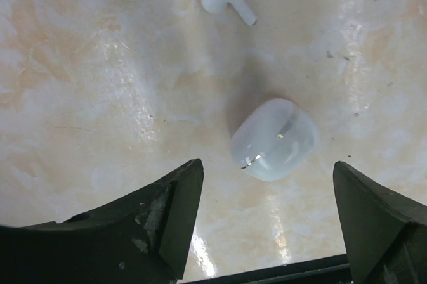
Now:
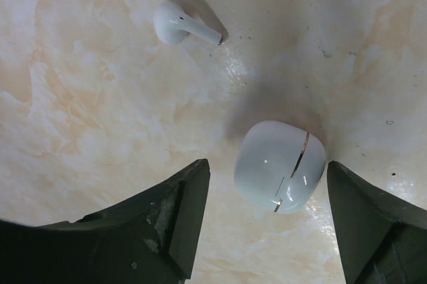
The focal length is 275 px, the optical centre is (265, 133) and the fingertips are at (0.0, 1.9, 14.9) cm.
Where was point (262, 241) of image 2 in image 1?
[222, 219]
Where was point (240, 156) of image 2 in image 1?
[242, 134]
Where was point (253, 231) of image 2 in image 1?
[217, 209]
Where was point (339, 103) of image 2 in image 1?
[327, 94]
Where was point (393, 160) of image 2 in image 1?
[351, 145]
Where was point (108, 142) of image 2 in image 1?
[73, 100]
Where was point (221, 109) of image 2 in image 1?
[228, 83]
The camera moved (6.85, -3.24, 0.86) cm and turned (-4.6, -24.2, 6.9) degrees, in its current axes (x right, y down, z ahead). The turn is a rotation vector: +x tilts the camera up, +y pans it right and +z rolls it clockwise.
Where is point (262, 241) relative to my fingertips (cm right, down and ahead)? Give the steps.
In image 1: (222, 219)
Lens distortion: small
With the camera's turn undone = (222, 219) rotated by (4.6, 24.2, -6.9) degrees = (349, 195)
Shift in x = 349 - 262 = 87 px
Pixels from centre = 349 - 265 = 84 px
Depth = (focal length × move right - pixels from centre × move ahead) / shift = (275 × 6.85 - 84 × 0.86) / 87 = (1883.75 - 72.24) / 87 = 1811.51 / 87 = 20.8 cm
Right of the camera = (x - centre x) × depth / focal length = (262 - 265) × 20.8 / 275 = -0.2 cm
Down from the camera = (y - centre y) × depth / focal length = (241 - 133) × 20.8 / 275 = 8.2 cm
From the fingertips = (right, down, depth) - fingertips = (-0.2, 8.2, 20.8) - (0.0, 1.9, 14.9) = (-0.2, 6.3, 5.9) cm
Would closing now pinch that exact spot? no
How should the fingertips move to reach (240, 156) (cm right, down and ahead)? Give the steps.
In image 1: (242, 134)
Lens distortion: small
With the camera's turn undone = (242, 134) rotated by (4.6, 24.2, -6.9) degrees = (361, 107)
Shift in x = 361 - 240 = 121 px
Pixels from centre = 361 - 265 = 96 px
Depth = (focal length × move right - pixels from centre × move ahead) / shift = (275 × 6.85 - 96 × 0.86) / 121 = (1883.75 - 82.56) / 121 = 1801.19 / 121 = 14.9 cm
Right of the camera = (x - centre x) × depth / focal length = (240 - 265) × 14.9 / 275 = -1.4 cm
Down from the camera = (y - centre y) × depth / focal length = (156 - 133) × 14.9 / 275 = 1.2 cm
From the fingertips = (right, down, depth) - fingertips = (-1.4, 1.2, 14.9) - (0.0, 1.9, 14.9) = (-1.4, -0.7, 0.0) cm
Would closing now pinch that exact spot? yes
